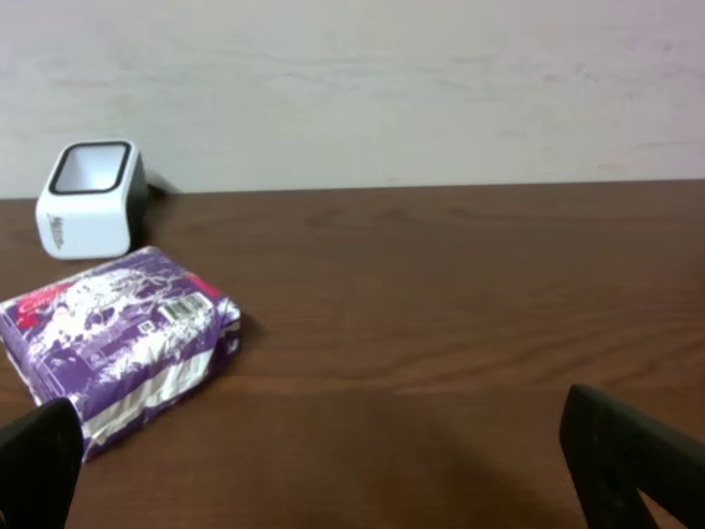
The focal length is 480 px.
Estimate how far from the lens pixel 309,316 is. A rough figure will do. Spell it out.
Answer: Thirty-nine centimetres.
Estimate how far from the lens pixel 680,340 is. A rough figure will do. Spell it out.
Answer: Thirty-seven centimetres.
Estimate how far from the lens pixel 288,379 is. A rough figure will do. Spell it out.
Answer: Thirty-three centimetres.
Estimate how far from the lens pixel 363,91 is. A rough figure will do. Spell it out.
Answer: Fifty-five centimetres.
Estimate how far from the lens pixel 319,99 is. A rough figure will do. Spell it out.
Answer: Fifty-five centimetres.
